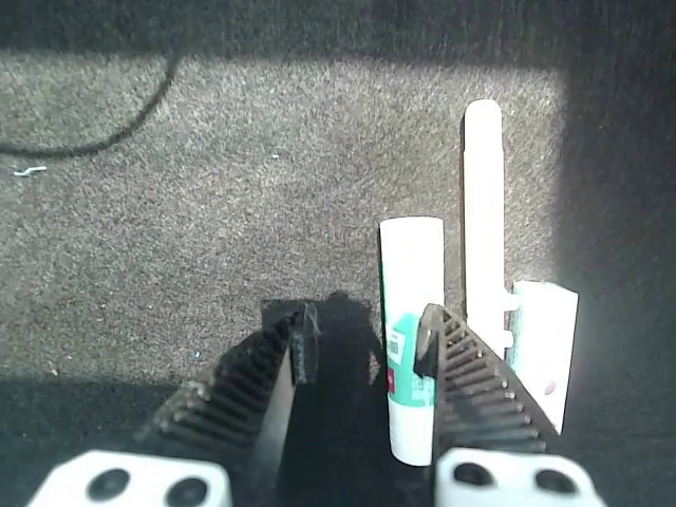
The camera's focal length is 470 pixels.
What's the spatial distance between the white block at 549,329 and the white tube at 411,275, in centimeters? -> In the real scene, the white block at 549,329 and the white tube at 411,275 are separated by 5 cm, point to point.
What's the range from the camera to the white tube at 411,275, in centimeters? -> The white tube at 411,275 has a depth from the camera of 15 cm.
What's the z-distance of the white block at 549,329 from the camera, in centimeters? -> In this image, the depth of the white block at 549,329 is roughly 16 cm.
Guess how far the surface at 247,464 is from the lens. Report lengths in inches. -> In this image, the depth of the surface at 247,464 is roughly 3 in.
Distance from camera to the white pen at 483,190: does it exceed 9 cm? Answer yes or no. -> Yes
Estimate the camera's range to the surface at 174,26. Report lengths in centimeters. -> The depth of the surface at 174,26 is 15 cm.
